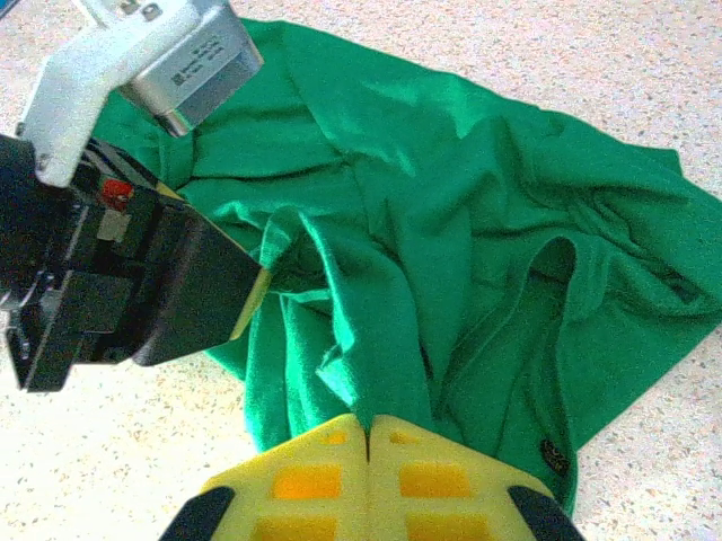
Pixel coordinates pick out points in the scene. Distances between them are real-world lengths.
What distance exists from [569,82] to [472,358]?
22.4 centimetres

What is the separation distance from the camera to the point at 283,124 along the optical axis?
1.127 feet

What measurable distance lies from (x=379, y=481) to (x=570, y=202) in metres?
0.249

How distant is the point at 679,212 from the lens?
21.6 cm

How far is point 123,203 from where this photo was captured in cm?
13.6

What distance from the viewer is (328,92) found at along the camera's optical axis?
0.340 m

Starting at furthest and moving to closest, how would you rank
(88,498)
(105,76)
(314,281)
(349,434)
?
(88,498) → (314,281) → (105,76) → (349,434)

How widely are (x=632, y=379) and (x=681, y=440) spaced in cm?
3.6

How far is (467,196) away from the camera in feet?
0.836

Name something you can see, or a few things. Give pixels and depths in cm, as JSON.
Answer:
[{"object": "t-shirt", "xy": [451, 192], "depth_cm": 25.0}]

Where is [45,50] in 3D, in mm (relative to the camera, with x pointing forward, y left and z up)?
(465, 337, 239)

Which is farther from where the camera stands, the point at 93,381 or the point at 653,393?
the point at 93,381

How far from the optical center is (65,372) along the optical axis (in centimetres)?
13.2

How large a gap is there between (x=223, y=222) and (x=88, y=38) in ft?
0.623

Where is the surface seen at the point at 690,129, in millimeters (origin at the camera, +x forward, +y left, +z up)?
(290, -218, 97)

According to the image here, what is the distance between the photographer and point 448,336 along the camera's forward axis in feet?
0.734

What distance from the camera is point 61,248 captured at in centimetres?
12.7

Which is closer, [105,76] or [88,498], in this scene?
[105,76]
